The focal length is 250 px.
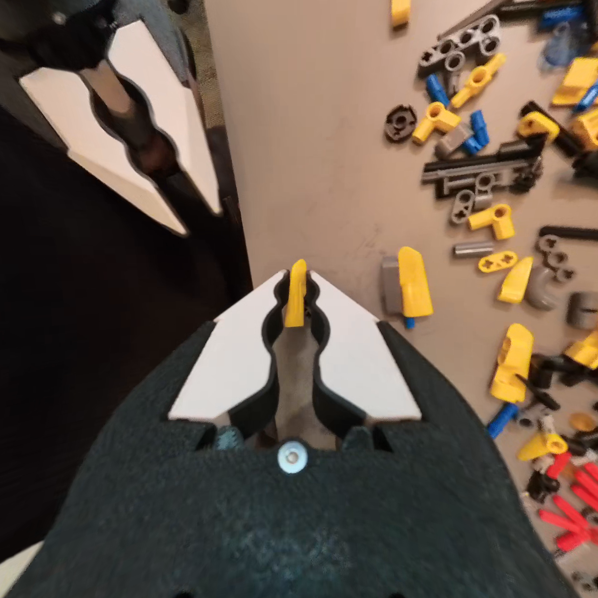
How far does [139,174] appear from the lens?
12.4 cm

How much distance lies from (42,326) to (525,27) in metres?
0.325

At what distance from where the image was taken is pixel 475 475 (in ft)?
0.175

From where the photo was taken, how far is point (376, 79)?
0.135 m

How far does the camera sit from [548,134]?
108 millimetres

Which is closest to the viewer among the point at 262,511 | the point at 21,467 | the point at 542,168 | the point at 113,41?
the point at 262,511

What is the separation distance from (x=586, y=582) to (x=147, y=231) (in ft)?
1.207

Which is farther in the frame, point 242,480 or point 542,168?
point 542,168

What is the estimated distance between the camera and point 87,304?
197 millimetres

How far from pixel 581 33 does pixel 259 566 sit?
20.5 cm

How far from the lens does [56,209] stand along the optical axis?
19.3 cm

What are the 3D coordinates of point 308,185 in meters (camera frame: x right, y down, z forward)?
(0.006, -0.071, 0.157)

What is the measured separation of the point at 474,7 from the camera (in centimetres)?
11.7

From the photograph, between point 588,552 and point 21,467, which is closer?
point 588,552

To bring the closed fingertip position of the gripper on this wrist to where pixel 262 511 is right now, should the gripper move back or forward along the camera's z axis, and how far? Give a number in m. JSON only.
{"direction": "back", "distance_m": 0.108}

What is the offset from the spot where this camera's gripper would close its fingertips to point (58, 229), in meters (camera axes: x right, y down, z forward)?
(-0.183, -0.039, 0.038)

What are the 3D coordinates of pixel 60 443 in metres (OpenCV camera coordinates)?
(-0.180, 0.109, 0.189)

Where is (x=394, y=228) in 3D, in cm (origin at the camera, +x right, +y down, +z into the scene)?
(5.4, -4.0, 14.2)

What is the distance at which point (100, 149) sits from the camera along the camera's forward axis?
12.2cm

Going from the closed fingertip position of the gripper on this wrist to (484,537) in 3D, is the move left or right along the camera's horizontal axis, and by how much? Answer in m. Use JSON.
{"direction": "right", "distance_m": 0.031}

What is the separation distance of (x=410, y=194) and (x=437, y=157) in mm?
21

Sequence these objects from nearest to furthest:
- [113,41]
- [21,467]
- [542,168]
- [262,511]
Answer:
[262,511], [542,168], [113,41], [21,467]

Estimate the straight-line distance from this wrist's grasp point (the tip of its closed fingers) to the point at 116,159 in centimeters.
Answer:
10.9

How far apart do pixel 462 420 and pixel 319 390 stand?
37 mm

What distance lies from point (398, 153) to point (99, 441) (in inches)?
6.71

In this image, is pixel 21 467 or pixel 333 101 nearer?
pixel 333 101

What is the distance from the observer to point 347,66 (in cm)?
14.0
